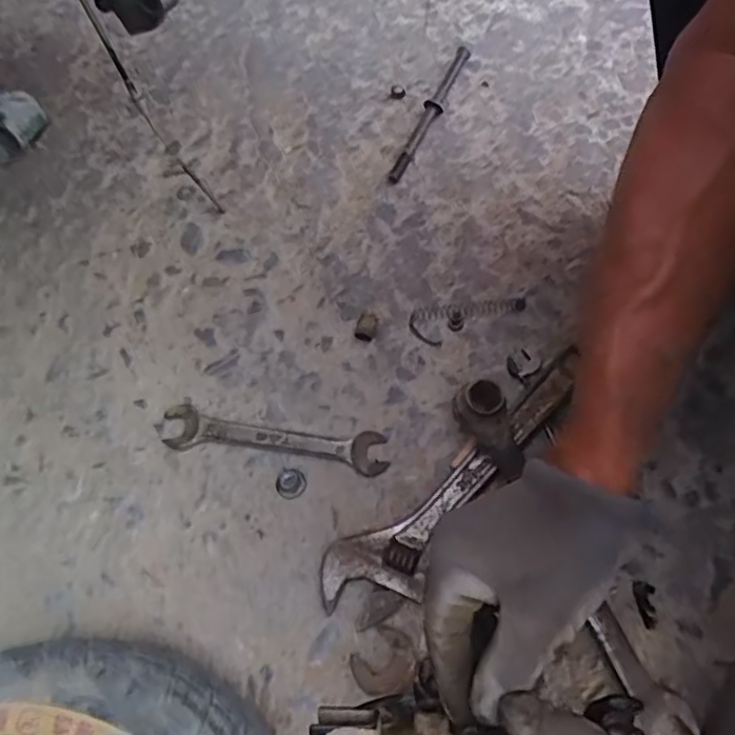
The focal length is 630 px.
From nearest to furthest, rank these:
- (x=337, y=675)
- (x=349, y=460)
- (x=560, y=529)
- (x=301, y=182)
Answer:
(x=560, y=529) < (x=337, y=675) < (x=349, y=460) < (x=301, y=182)

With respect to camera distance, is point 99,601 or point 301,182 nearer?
point 99,601

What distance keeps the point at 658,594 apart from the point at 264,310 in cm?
39.7

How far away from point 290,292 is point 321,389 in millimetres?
111

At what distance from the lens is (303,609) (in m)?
0.462

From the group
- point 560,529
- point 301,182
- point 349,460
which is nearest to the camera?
point 560,529

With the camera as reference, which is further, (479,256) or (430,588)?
(479,256)

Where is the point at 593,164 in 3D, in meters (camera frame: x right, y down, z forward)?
(0.232, -0.208, 0.648)

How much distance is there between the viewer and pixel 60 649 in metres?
0.394

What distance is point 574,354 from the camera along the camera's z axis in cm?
53.0

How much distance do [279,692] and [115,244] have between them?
0.447m

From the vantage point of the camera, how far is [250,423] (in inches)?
20.86

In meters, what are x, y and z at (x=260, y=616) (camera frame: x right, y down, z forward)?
(-0.078, 0.182, 0.463)

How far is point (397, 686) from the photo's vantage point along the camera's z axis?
1.408 feet

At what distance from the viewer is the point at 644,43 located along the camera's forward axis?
722mm

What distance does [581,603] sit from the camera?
29.2 cm

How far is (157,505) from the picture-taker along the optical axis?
20.06 inches

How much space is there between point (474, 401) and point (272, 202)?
12.38 inches

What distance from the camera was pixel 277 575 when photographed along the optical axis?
47.6cm

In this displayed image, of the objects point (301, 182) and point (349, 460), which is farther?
point (301, 182)

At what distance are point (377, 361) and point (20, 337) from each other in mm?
335

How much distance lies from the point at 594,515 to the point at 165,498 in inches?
13.66

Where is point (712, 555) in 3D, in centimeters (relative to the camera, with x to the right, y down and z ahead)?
(24.9, 13.6, 45.6)
